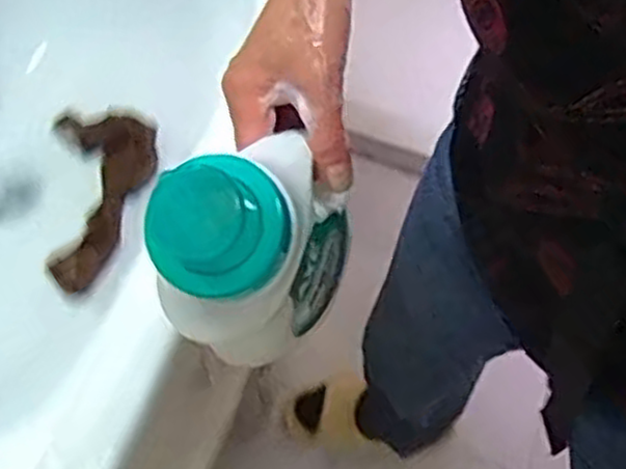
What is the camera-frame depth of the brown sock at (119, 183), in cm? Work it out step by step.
Opposite edges: (92, 117), (83, 295)
True size across the line of sight ≈ 17.2 cm
Apparent size = √((92 − 83)² + (295 − 117)²) = 178 px
Focal length ≈ 800 px
Distance from the camera = focal length × true size / apparent size = 800 × 17.2 / 178 = 77.3 cm
